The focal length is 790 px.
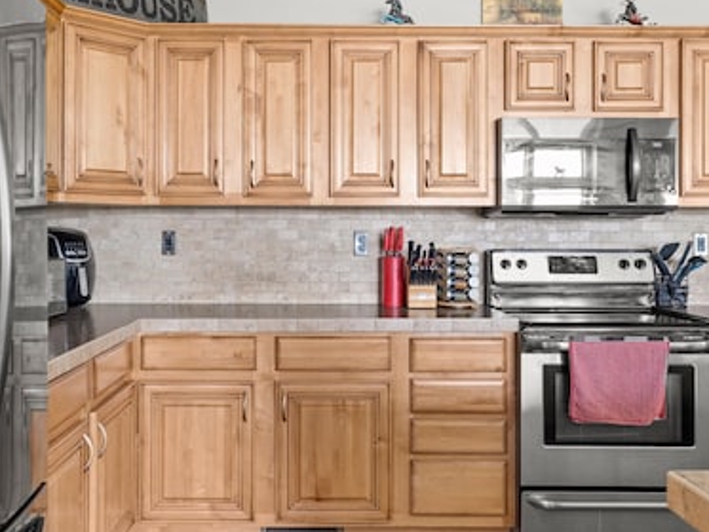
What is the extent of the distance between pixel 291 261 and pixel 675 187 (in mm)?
1774

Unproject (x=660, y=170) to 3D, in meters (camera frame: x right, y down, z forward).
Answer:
(1.33, -0.42, 3.38)

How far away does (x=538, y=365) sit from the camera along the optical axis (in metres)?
3.14

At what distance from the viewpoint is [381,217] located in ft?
12.5

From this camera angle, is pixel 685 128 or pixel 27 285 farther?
pixel 685 128

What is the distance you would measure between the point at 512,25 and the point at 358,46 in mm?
695

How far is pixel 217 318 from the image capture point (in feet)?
10.7

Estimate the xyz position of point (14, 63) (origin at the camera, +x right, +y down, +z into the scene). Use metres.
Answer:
(-0.73, -0.43, 1.71)

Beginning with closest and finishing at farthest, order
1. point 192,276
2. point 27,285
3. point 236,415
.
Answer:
point 27,285, point 236,415, point 192,276

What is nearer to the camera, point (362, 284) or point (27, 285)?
point (27, 285)

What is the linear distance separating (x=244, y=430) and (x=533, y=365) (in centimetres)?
119

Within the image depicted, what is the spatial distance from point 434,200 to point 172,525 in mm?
1750

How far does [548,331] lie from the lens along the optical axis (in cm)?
313

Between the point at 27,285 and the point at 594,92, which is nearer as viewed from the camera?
the point at 27,285

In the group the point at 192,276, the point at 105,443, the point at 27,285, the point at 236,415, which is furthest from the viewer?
the point at 192,276

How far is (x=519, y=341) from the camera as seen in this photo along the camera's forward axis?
3.18m

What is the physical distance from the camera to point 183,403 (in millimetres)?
3241

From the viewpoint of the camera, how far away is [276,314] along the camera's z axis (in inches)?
132

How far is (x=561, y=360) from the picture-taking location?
124 inches

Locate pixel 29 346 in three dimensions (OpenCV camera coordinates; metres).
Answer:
(-0.71, 0.18, 1.77)

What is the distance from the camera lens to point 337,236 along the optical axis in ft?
12.5

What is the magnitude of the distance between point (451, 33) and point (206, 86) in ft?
3.61

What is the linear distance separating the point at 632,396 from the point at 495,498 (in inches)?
27.1
